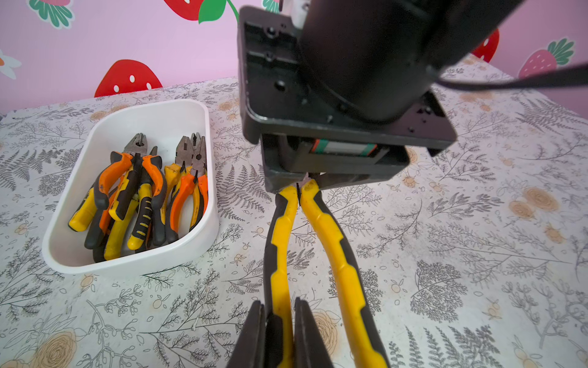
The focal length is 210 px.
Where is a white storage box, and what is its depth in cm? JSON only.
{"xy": [166, 120], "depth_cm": 34.0}
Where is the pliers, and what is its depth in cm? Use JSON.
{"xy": [268, 346], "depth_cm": 6.7}
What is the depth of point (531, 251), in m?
0.24
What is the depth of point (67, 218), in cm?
22.1
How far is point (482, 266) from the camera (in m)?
0.23
